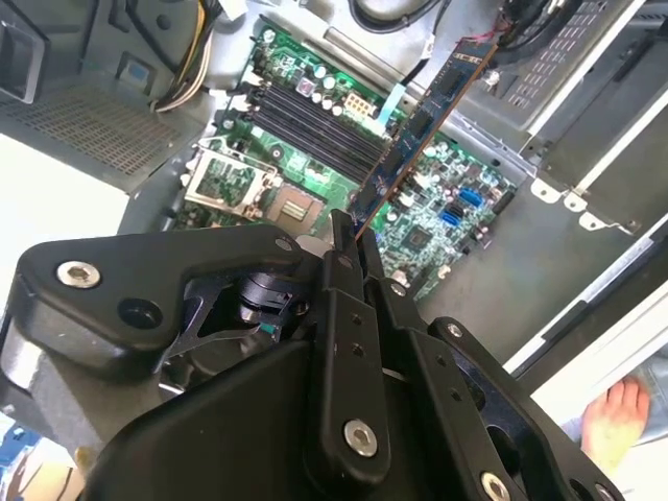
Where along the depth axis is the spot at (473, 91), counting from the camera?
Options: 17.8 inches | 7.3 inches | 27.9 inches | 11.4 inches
11.4 inches
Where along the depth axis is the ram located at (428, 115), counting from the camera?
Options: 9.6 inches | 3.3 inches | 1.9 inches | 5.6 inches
5.6 inches
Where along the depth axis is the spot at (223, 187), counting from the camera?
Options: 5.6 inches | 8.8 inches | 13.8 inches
13.8 inches
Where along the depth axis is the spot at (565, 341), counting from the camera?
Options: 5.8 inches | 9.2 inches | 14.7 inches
9.2 inches
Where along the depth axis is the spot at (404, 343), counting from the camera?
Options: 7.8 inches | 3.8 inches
3.8 inches
